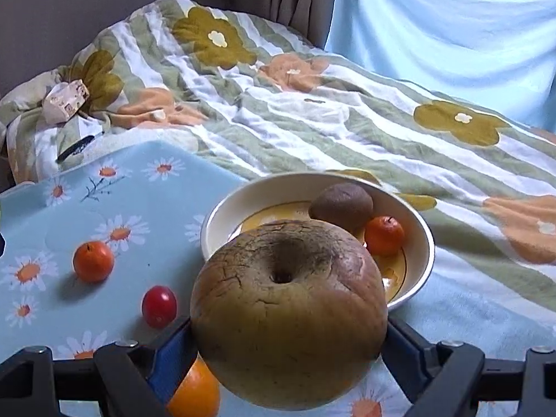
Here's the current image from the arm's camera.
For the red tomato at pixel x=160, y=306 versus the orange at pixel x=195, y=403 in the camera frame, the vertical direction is up.
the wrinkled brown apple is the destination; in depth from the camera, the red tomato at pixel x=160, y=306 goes closer
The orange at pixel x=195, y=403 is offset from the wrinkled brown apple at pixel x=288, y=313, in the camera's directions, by 5.2 centimetres left, 7.8 centimetres down and 10.8 centimetres forward.
